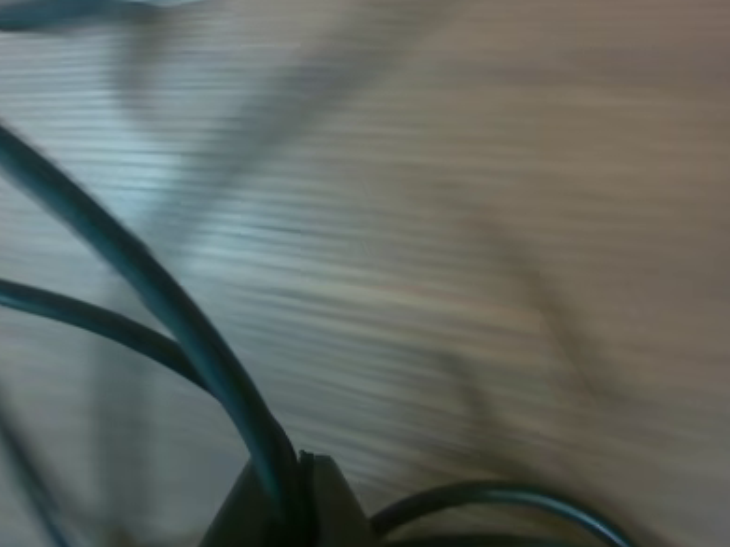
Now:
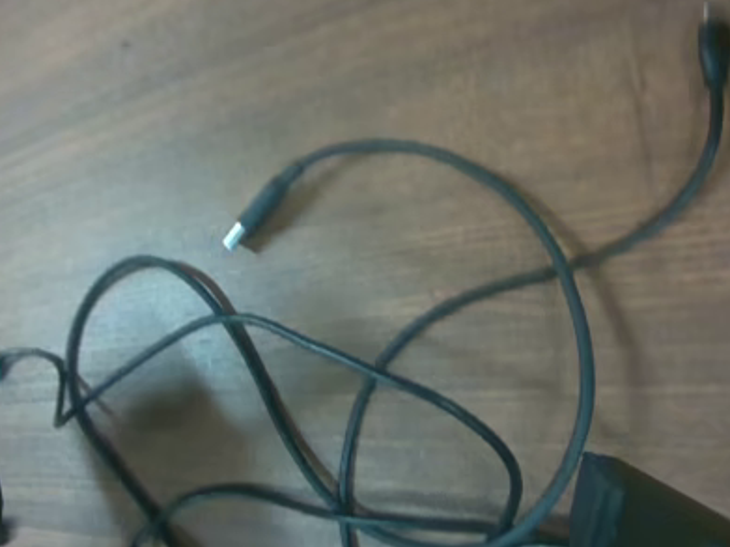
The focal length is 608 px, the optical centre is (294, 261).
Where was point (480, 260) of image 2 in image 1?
out of view
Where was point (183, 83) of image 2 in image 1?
out of view
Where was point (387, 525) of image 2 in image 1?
out of view
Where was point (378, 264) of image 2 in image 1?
out of view
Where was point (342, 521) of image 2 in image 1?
out of view
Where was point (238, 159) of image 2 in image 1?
out of view
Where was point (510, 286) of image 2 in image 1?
out of view
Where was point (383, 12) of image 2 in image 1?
out of view
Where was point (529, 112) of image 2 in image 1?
out of view
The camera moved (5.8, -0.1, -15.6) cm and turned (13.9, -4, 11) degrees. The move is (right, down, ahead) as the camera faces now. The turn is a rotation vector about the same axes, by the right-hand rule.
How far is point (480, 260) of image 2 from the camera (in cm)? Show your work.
Match in image 1: out of view, so can't triangulate
Depth ≈ 22.1 cm
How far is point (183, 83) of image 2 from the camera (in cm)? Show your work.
Match in image 1: out of view, so can't triangulate
Depth ≈ 32.9 cm
